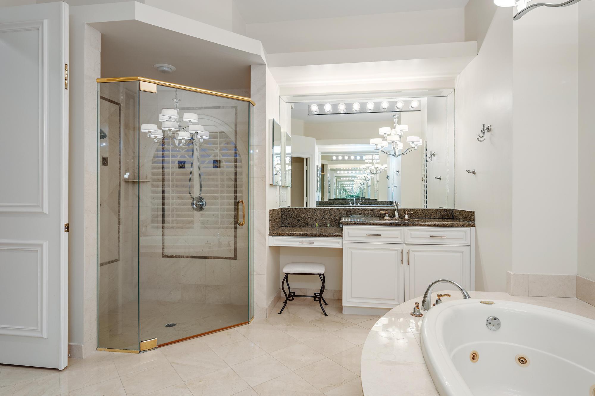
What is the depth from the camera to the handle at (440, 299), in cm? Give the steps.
Edge pixels: (432, 304), (450, 294)
Actual span across the line of sight ≈ 13.1 cm
Span in pixels = √((450 - 432)² + (304 - 294)²) = 21 px
Focal length ≈ 330 px
Distance = focal length · actual span / span in pixels = 330 · 13.1 / 21 = 205.9 cm
